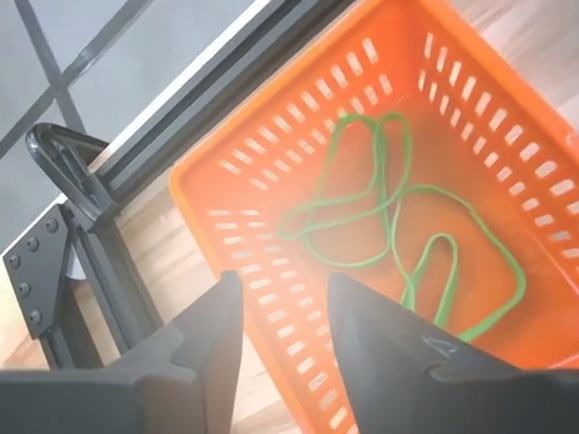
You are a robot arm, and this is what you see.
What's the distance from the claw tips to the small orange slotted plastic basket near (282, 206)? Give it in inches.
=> 3.4
